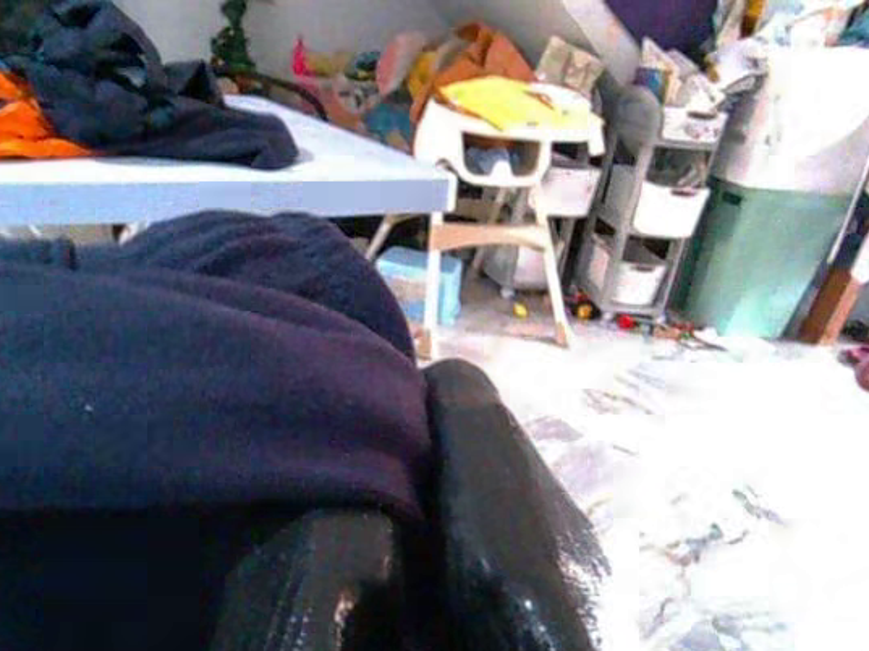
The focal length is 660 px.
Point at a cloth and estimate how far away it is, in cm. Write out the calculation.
Location: (104, 88)
Edge pixels: (33, 35), (230, 162)
Apparent size = sqrt((230 - 33)^2 + (162 - 35)^2) = 234 px
Actual size ≈ 22.6 cm
Distance = focal length * actual size / apparent size = 660 * 22.6 / 234 = 63.7 cm
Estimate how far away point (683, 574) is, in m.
1.188
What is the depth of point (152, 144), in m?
0.665
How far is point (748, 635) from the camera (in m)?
1.074
